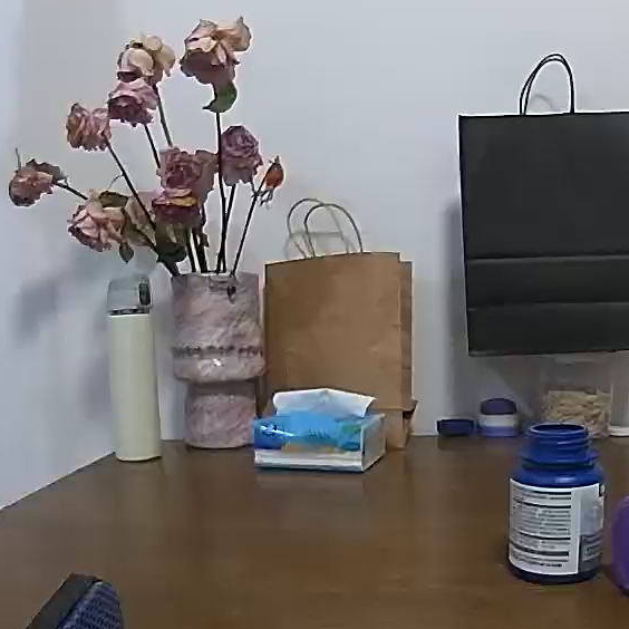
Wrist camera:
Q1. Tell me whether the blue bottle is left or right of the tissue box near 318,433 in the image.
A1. right

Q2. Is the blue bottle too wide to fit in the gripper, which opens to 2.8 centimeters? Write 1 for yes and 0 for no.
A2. 1

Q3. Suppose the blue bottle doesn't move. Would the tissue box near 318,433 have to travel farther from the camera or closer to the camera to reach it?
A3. closer

